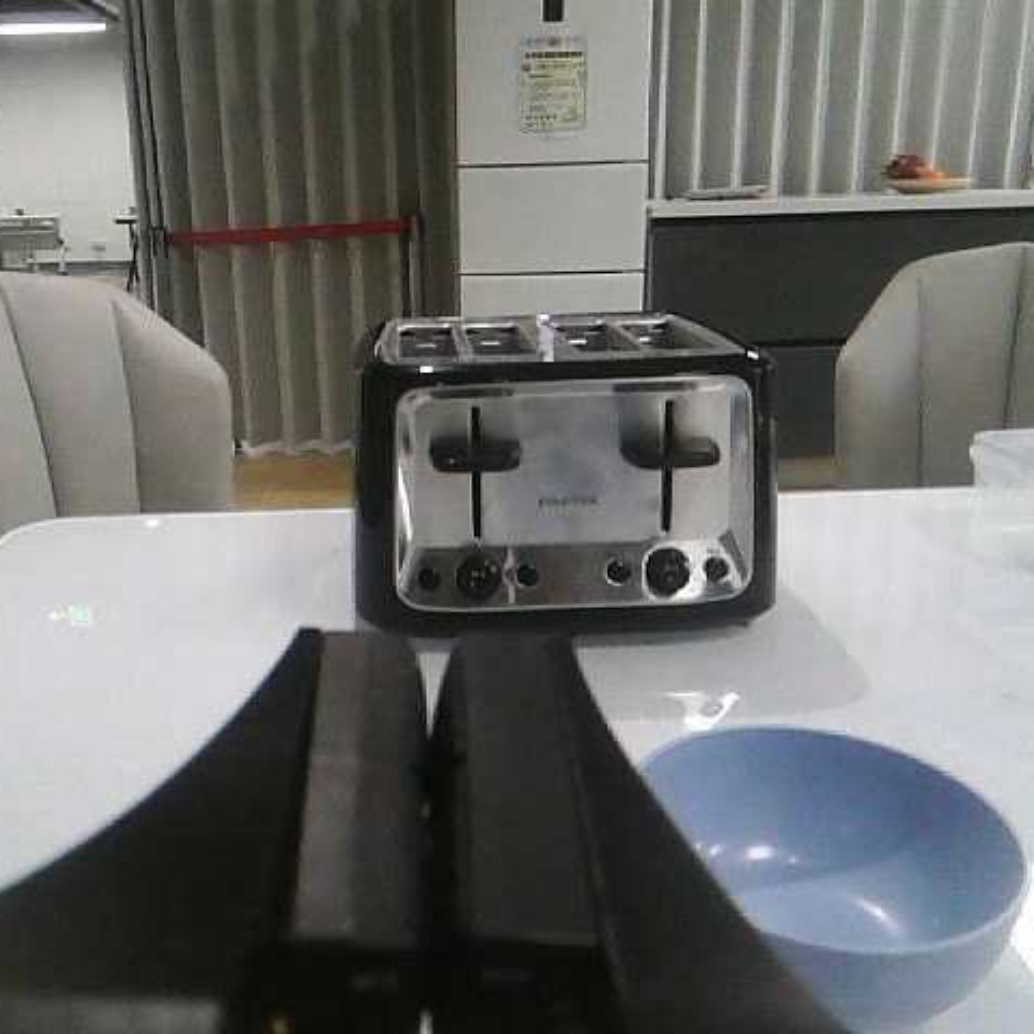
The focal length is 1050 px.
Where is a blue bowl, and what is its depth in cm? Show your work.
Pixel: (832, 869)
Edges: (751, 726), (977, 983)
Size in the image = sqrt((977 - 751)**2 + (983 - 726)**2) = 342 px
Physical size ~ 12.9 cm
Distance from the camera = focal length * physical size / size in the image = 1050 * 12.9 / 342 = 39.6 cm
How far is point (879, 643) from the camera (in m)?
0.649
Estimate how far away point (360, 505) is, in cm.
64.7
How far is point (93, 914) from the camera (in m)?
0.067
